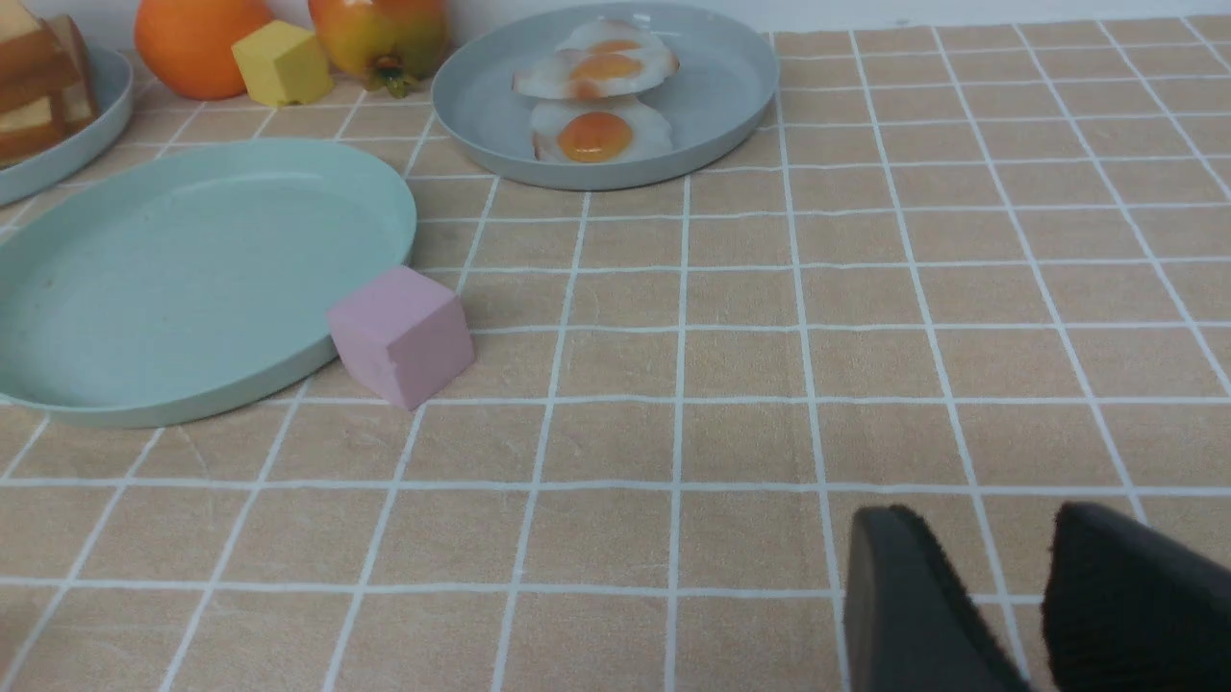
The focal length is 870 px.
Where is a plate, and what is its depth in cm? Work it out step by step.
Location: (712, 99)
Opposite edges: (435, 108), (777, 84)
Apparent size = √((777 − 435)² + (108 − 84)²) = 343 px
Actual size ≈ 18.5 cm
Depth = focal length × actual size / apparent size = 870 × 18.5 / 343 = 46.9 cm
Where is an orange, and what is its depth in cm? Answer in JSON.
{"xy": [189, 30], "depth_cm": 49.5}
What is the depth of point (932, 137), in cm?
44.0
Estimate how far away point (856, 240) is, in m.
0.38
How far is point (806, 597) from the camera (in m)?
0.26
